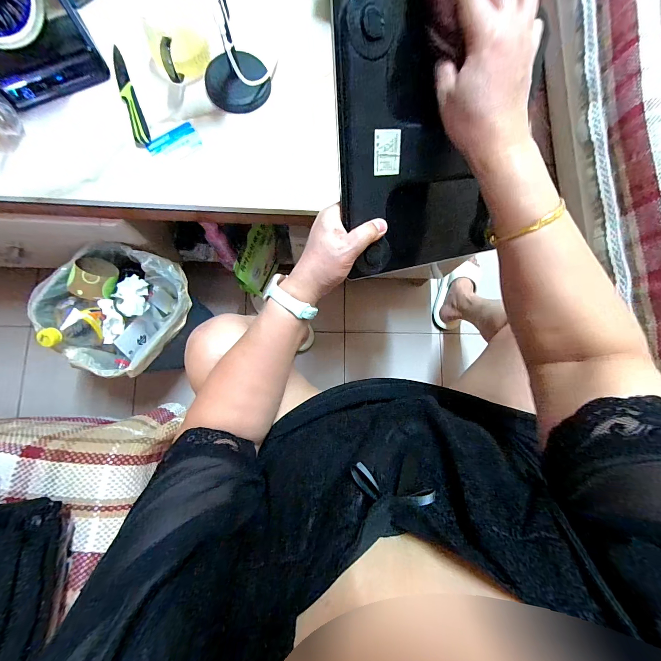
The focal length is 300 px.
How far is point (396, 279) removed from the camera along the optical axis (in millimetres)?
912

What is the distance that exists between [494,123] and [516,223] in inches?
3.51

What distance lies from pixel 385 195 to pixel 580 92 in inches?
37.62

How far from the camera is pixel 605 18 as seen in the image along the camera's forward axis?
2.486ft

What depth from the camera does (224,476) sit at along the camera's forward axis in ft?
0.902

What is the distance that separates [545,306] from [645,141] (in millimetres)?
746

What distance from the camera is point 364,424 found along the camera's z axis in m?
0.331

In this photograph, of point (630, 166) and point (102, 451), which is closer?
point (102, 451)

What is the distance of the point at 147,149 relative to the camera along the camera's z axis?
19.50 inches

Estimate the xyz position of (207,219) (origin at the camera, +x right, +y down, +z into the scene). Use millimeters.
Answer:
(-245, -221, 593)

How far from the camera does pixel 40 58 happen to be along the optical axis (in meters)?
0.471

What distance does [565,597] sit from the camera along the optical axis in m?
0.163

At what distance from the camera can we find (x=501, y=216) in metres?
0.288

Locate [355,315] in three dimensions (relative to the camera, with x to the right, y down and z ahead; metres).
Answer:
(0.077, -0.047, 0.918)

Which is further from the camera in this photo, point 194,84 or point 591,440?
point 194,84

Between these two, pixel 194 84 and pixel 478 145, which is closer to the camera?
pixel 478 145

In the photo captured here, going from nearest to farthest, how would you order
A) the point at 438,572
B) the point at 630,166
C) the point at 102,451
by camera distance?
the point at 438,572
the point at 102,451
the point at 630,166

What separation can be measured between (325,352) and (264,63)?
2.160 feet

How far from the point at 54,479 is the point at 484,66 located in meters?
0.747

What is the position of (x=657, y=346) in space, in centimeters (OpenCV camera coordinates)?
(70.6, 3.4, 64.3)

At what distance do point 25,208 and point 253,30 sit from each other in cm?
51.8

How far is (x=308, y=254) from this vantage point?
333 millimetres

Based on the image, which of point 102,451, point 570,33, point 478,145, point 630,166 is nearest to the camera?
point 478,145
